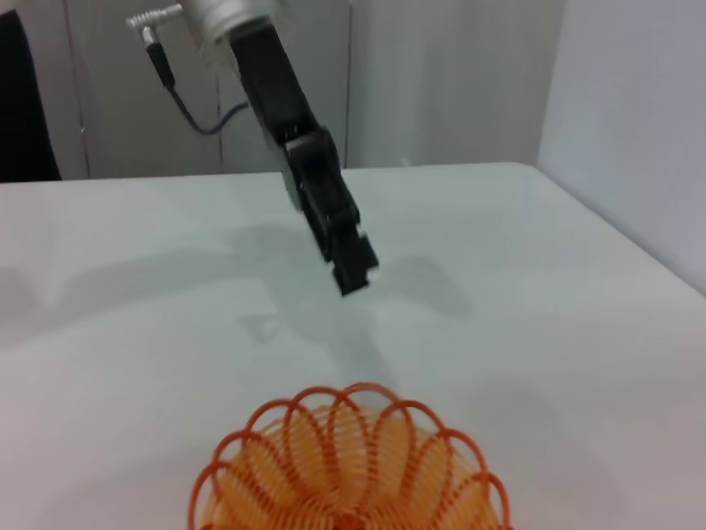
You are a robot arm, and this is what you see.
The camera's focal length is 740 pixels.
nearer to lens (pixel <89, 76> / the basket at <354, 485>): the basket at <354, 485>
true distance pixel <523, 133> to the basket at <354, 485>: 61.5 cm
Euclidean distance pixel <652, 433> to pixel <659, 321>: 14.4 cm
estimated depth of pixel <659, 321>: 58.2 cm
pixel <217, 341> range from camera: 51.5 cm
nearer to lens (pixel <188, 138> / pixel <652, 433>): pixel <652, 433>
